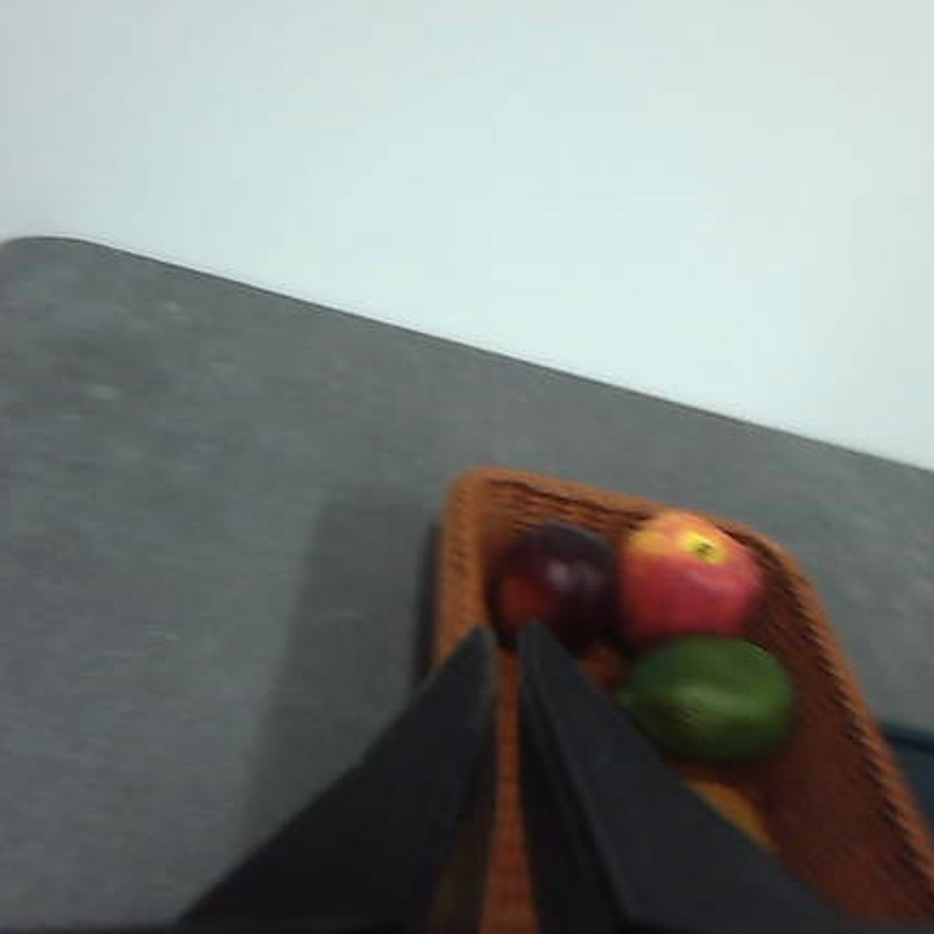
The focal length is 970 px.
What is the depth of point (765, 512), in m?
0.71
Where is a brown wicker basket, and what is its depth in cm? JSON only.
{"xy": [832, 799], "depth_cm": 40.8}
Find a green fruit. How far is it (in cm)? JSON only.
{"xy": [709, 698], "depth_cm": 41.9}
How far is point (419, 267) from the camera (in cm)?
77.3
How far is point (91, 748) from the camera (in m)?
0.37
